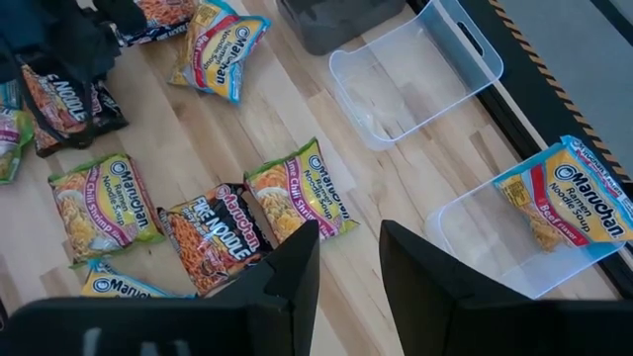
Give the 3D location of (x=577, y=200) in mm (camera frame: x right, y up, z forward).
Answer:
(302, -23, 376)

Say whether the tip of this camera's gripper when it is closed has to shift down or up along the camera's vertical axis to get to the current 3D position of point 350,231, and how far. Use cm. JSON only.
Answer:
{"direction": "down", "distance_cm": 5.3}

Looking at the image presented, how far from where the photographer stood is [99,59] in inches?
13.97

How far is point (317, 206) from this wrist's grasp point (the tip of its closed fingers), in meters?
0.30

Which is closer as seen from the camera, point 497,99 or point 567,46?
point 497,99

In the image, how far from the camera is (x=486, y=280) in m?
0.07

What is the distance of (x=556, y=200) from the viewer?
389 millimetres

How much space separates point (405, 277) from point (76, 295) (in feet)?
1.67

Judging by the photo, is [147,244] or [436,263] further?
[147,244]

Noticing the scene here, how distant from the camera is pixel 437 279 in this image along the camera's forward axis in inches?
2.59

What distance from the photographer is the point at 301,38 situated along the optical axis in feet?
1.56

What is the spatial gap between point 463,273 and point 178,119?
1.593ft

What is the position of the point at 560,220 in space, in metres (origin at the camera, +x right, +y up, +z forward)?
(0.295, -0.049, 0.394)

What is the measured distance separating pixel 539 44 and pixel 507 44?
0.491 ft

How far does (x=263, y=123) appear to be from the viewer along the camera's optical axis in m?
0.48

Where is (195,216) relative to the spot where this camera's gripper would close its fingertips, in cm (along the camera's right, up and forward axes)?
(-16.9, -2.6, 29.1)

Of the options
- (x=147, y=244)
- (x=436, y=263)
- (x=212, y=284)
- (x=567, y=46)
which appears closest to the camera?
(x=436, y=263)

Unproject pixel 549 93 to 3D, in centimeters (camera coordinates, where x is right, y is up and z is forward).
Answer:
(95.1, 36.6, 133.0)

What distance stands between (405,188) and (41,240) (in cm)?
51.3

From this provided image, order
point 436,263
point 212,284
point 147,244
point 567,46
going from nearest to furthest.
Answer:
1. point 436,263
2. point 212,284
3. point 147,244
4. point 567,46

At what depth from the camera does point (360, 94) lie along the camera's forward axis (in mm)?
484

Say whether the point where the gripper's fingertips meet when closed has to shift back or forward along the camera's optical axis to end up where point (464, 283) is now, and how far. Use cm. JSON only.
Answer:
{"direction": "back", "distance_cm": 4.5}

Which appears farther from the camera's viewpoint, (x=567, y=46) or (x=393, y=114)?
(x=567, y=46)

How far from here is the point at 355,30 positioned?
0.48 metres

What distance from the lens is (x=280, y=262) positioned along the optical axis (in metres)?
0.07

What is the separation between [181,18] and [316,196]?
33.8cm

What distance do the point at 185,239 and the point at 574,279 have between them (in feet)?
1.72
